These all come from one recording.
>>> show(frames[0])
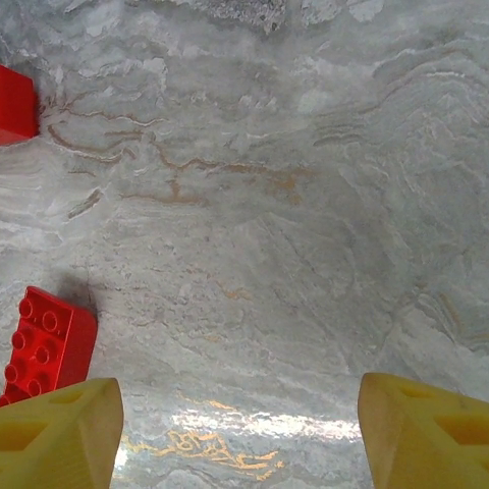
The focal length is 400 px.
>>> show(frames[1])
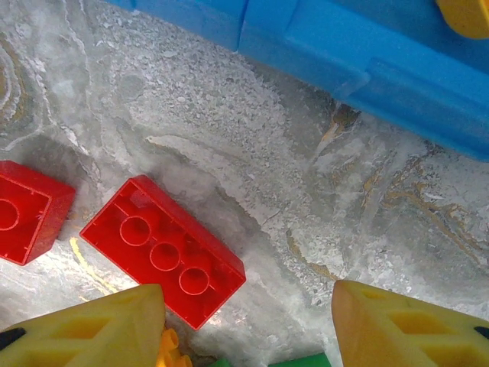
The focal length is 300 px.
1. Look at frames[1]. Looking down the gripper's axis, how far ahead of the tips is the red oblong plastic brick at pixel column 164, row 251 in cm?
3.4
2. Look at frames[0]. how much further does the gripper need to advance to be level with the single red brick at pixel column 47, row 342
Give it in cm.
7.4
